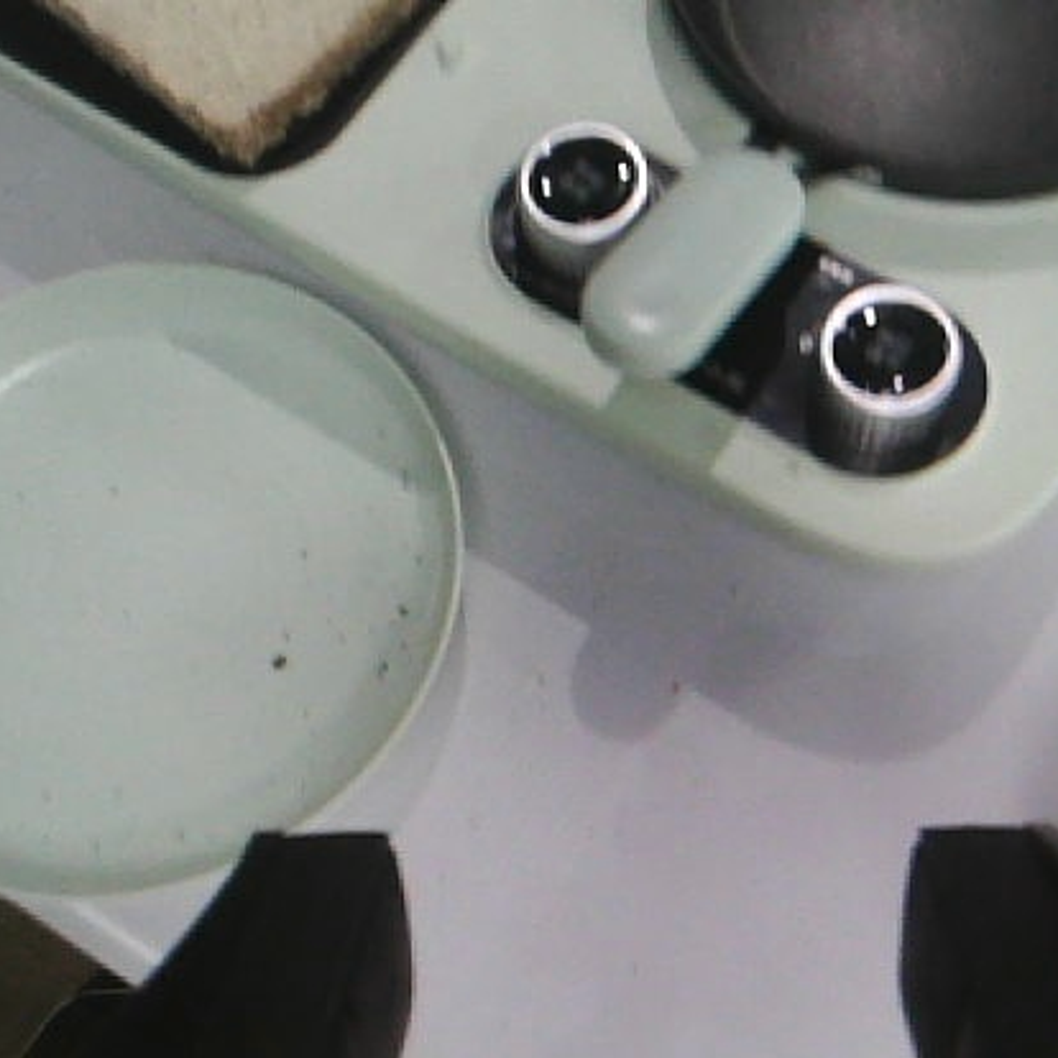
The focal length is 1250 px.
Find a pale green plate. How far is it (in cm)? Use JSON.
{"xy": [141, 537], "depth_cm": 36.5}
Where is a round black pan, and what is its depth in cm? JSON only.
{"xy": [972, 100], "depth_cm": 32.8}
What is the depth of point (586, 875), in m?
0.338
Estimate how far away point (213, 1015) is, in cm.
9.5
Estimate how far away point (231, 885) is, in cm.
11.1
